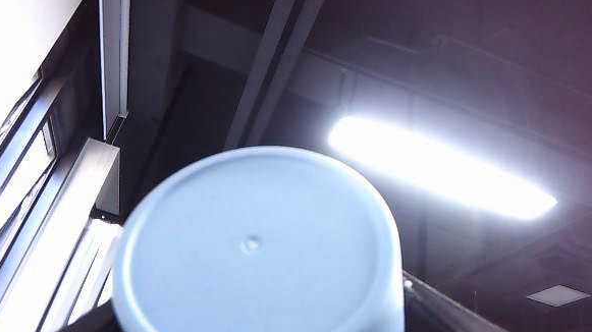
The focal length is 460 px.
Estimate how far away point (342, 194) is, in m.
0.098
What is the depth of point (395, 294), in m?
0.087
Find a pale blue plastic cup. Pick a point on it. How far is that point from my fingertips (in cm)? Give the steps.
Where the fingertips would meet: at (273, 287), depth ≈ 13.3 cm
Pale blue plastic cup: at (258, 295), depth ≈ 8.5 cm
Forward = object depth − fingertip depth = 8.5 − 13.3 = -4.8 cm
Right of the fingertips ≈ -0.3 cm
Down from the fingertips ≈ -0.8 cm
Total distance = √(forward² + right² + down²) = √((-4.8)² + (-0.3)² + (-0.8)²) = 4.9 cm
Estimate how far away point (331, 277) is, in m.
0.086
